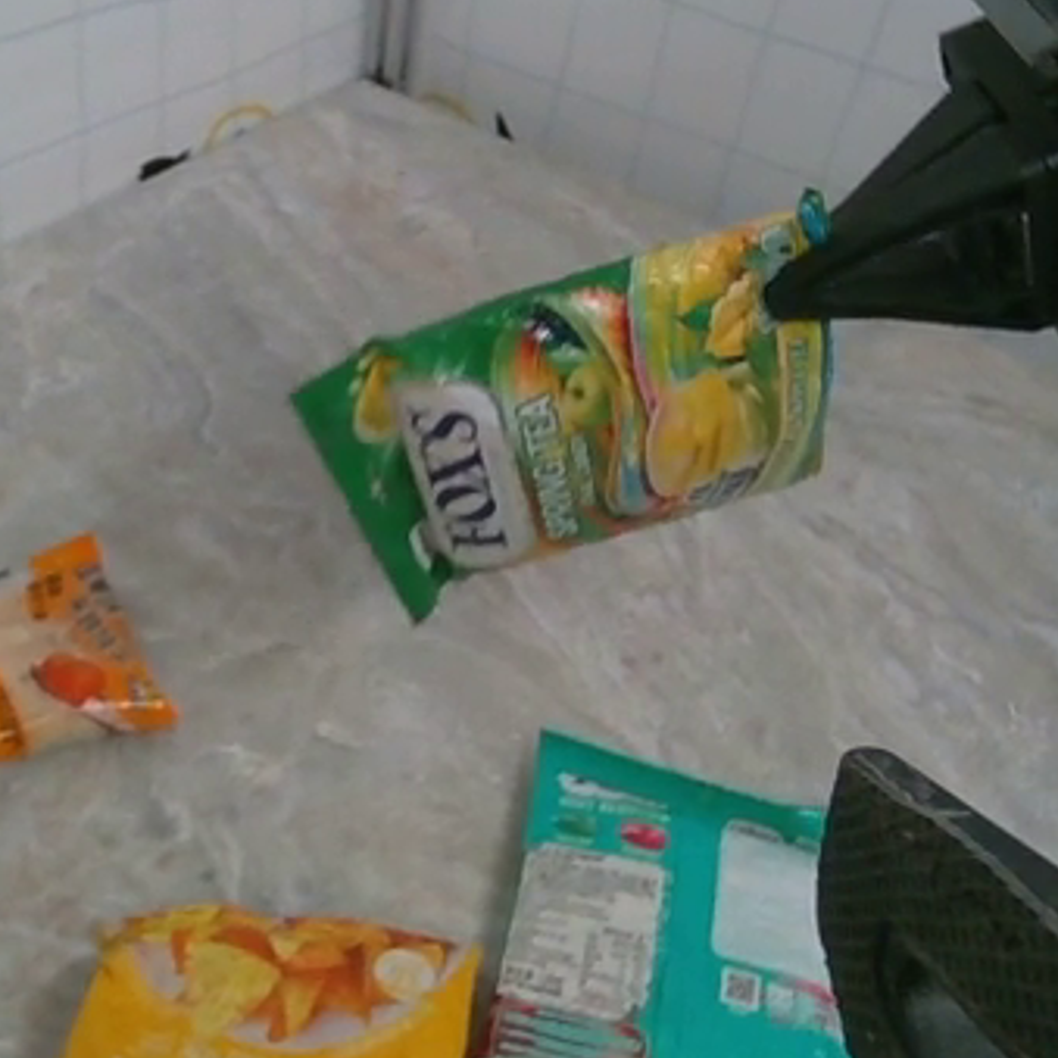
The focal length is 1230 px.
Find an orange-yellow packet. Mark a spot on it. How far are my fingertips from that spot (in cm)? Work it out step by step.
Where the fingertips would meet: pixel (384, 820), depth ≈ 9.6 cm
Orange-yellow packet: pixel (241, 1025), depth ≈ 38.3 cm
Ahead = object depth − fingertip depth = 38.3 − 9.6 = 28.7 cm
Right of the fingertips ≈ -4.1 cm
Down from the fingertips ≈ 16.4 cm
Straight-line distance = √(ahead² + right² + down²) = √(28.7² + (-4.1)² + 16.4²) = 33.3 cm
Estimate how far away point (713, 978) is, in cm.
40.4
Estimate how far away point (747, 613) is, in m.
0.57
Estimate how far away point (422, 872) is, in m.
0.46
